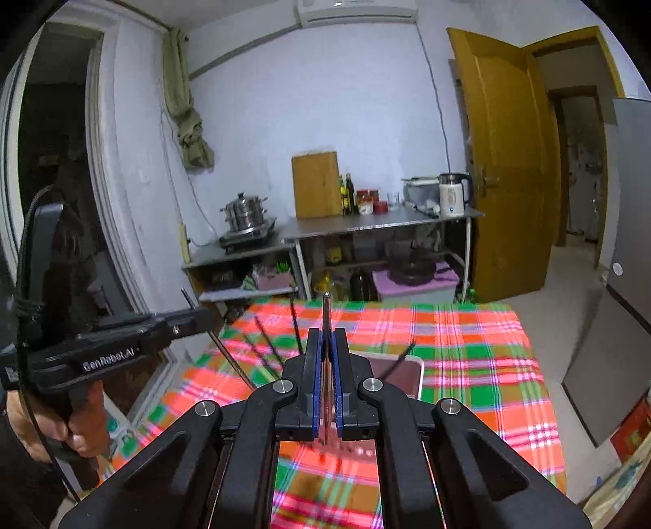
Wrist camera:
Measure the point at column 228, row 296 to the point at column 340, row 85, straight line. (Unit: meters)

1.607 m

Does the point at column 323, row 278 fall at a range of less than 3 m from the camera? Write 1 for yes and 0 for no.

1

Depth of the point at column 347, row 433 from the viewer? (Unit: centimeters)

6.5 cm

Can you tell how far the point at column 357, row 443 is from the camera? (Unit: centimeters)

26.0 cm

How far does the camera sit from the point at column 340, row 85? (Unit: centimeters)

135.6 cm

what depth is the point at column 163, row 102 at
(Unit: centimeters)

110.5 cm

